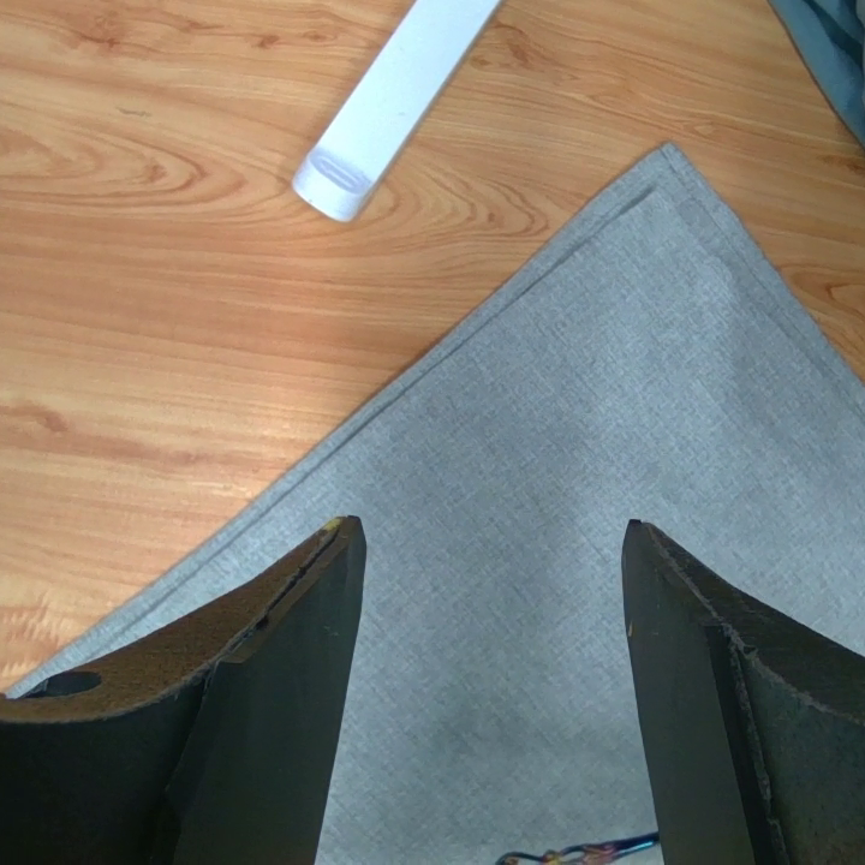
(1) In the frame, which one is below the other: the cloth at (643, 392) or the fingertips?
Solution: The fingertips appear below the cloth at (643, 392) in the frame.
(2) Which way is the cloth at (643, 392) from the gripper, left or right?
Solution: That's right.
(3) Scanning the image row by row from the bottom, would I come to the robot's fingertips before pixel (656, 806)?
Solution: Nope.
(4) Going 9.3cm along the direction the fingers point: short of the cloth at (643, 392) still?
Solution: yep
